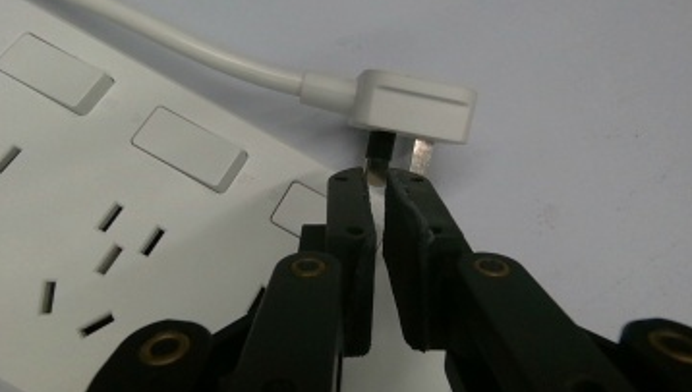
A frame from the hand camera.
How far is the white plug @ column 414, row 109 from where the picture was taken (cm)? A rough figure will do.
12
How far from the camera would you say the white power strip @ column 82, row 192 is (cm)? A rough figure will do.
11
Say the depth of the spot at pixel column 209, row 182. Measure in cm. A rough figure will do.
11
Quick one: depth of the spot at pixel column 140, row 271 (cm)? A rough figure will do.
11
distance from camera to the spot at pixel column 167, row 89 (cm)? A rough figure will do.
12
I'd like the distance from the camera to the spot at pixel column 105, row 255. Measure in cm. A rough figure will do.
11
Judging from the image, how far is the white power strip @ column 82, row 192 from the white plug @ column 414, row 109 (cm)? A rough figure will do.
9
